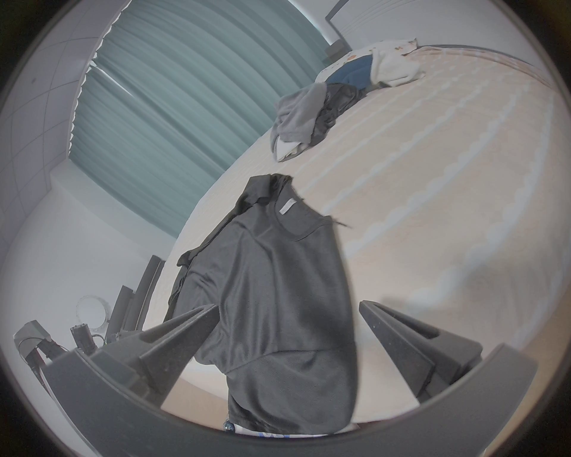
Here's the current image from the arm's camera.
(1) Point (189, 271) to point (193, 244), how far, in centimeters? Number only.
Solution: 21.4
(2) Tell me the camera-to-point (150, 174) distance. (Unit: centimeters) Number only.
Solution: 153.9
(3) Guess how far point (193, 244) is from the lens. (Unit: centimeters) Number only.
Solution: 62.0
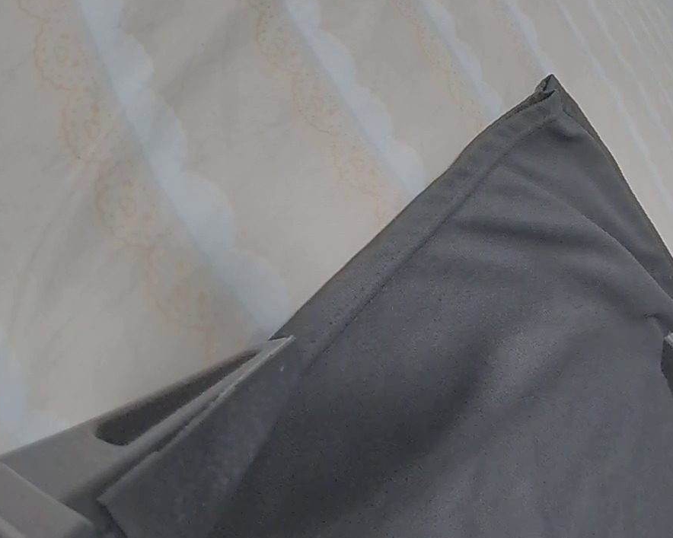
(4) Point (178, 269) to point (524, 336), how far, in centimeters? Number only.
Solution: 14.2
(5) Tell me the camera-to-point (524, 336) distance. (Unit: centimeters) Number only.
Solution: 17.0
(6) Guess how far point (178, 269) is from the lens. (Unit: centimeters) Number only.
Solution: 12.5
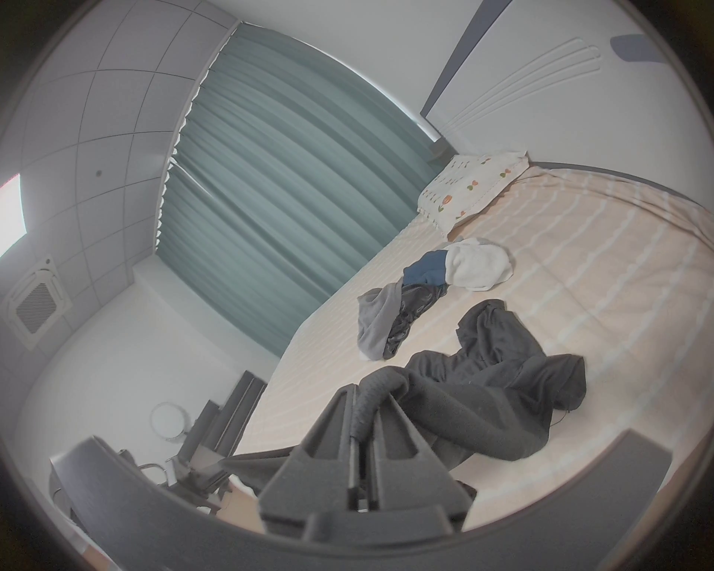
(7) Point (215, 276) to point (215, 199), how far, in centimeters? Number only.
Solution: 103.0
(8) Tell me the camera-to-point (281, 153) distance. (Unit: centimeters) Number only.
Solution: 138.3
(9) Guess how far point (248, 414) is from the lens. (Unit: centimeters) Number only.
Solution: 203.6
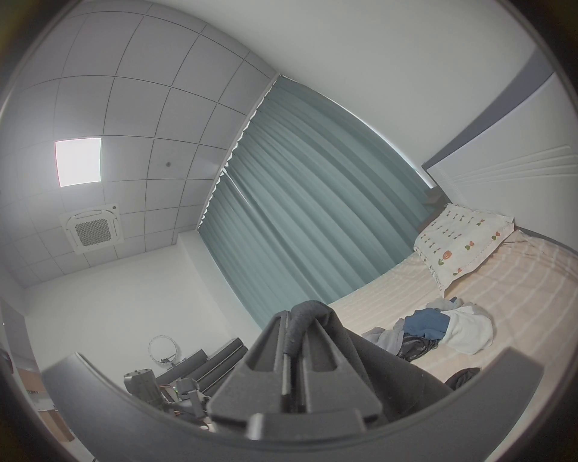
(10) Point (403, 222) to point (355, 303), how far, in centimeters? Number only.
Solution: 87.5
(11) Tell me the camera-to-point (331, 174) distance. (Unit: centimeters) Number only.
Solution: 154.7
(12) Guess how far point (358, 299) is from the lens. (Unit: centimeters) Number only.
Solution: 110.7
